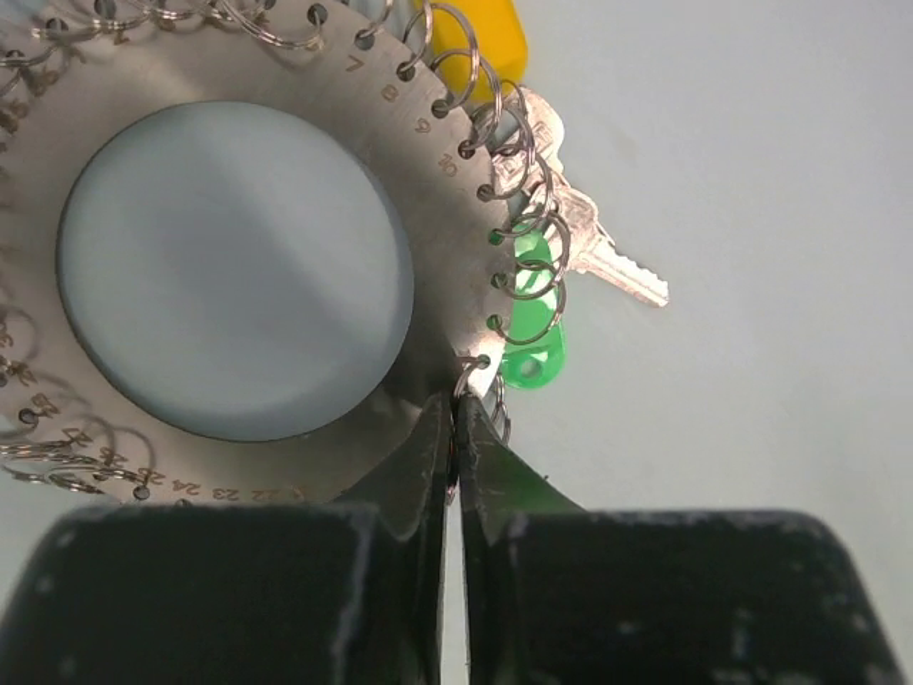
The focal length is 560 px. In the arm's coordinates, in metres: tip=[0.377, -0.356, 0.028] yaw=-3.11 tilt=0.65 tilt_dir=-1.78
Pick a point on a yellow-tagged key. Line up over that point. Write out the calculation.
Yellow-tagged key: at (505, 50)
Going straight down, the gripper lands at: (446, 395)
Gap right in the picture ≈ 0.014 m
Gap up in the picture ≈ 0.090 m
Picture right, in the arm's axes = (cos(yaw), sin(yaw)) = (cos(-3.11), sin(-3.11)) = (-1.000, -0.032)
Picture up, in the arm's axes = (-sin(yaw), cos(yaw)) = (0.032, -1.000)
Move = gap right × picture right + gap up × picture up = 0.014 × (-1.000, -0.032) + 0.090 × (0.032, -1.000) = (-0.011, -0.090) m
Target = tip + move = (0.377, -0.356) + (-0.011, -0.090) = (0.366, -0.446) m
Length of the move = √((-0.011)² + (-0.090)²) = 0.091 m
Lined up to begin with (within 0.02 m)? 0.091 ≥ 0.02, so no
